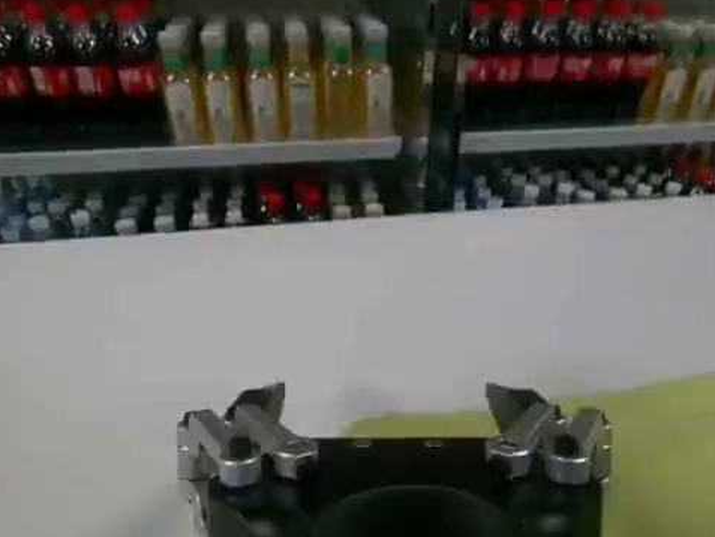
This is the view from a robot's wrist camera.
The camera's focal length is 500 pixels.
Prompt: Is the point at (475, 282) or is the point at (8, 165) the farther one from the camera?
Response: The point at (8, 165).

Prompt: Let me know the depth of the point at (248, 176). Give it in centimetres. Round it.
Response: 113 cm.

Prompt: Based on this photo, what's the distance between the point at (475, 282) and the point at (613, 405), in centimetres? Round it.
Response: 14 cm.

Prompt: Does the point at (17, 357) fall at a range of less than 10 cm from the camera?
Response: No.

